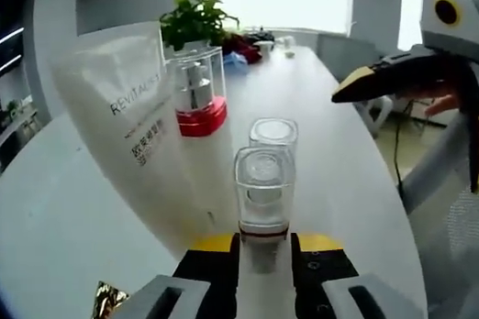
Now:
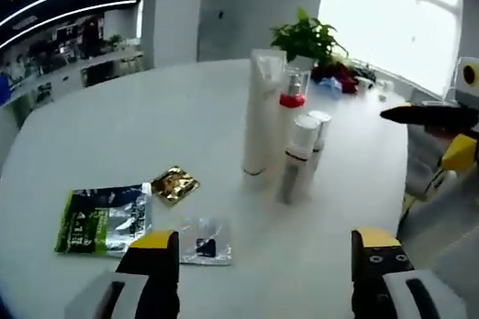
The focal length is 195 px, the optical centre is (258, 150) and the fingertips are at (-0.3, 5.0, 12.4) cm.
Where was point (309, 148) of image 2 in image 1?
[284, 209]
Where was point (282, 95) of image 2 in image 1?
[181, 116]
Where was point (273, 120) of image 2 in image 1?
[182, 166]
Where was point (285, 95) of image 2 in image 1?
[189, 113]
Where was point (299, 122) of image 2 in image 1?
[249, 176]
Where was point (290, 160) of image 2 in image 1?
[255, 241]
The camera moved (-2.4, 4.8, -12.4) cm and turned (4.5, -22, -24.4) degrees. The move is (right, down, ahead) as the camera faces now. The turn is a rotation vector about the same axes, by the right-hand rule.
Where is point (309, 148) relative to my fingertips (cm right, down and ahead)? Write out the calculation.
In image 1: (284, 209)
Lens distortion: small
Without the rotation = (284, 209) rotated by (-4.5, 22, 24.4) degrees = (332, 257)
Parallax in y = 257 - 148 = 109 px
Pixels from centre = 257 - 150 = 107 px
Depth = (focal length * move down - pixels from centre * move ahead) / parallax = (195 * 4.8 - 107 * (-12.4)) / 109 = (936 - (-1326.8)) / 109 = 2262.8 / 109 = 20.8 cm
Right of the camera = (x - centre x) * depth / focal length = (309 - 258) * 20.8 / 195 = 5.4 cm
Down from the camera = (y - centre y) * depth / focal length = (148 - 150) * 20.8 / 195 = -0.2 cm
Offset = (right, down, depth) - fingertips = (5.4, -0.2, 20.8) - (-0.3, 5.0, 12.4) = (5.7, -5.2, 8.4) cm
Between the fingers? no
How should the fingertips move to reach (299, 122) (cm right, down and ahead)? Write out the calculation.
In image 1: (249, 176)
Lens distortion: small
Without the rotation = (249, 176) rotated by (-4.5, 22, 24.4) degrees = (310, 203)
Parallax in y = 203 - 122 = 81 px
Pixels from centre = 203 - 150 = 53 px
Depth = (focal length * move down - pixels from centre * move ahead) / parallax = (195 * 4.8 - 53 * (-12.4)) / 81 = (936 - (-657.2)) / 81 = 1593.2 / 81 = 19.7 cm
Right of the camera = (x - centre x) * depth / focal length = (299 - 258) * 19.7 / 195 = 4.1 cm
Down from the camera = (y - centre y) * depth / focal length = (122 - 150) * 19.7 / 195 = -2.8 cm
Offset = (right, down, depth) - fingertips = (4.1, -2.8, 19.7) - (-0.3, 5.0, 12.4) = (4.4, -7.8, 7.3) cm
Between the fingers? no
